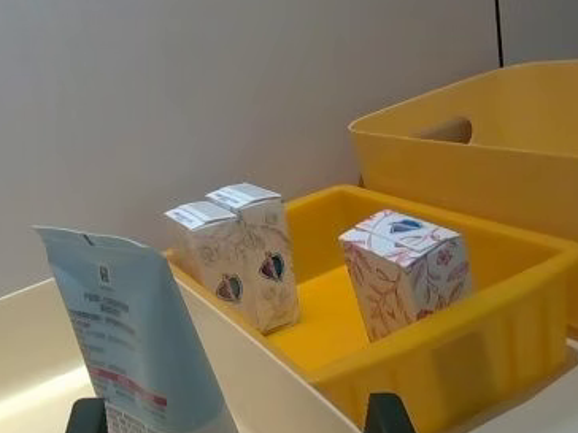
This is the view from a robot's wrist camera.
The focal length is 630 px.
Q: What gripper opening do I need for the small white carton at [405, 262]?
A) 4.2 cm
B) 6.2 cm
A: B
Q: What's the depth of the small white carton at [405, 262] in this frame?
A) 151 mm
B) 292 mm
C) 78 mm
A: B
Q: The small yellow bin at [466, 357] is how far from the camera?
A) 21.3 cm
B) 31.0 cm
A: B
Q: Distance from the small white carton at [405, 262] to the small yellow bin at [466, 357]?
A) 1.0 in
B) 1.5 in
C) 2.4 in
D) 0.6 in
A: C
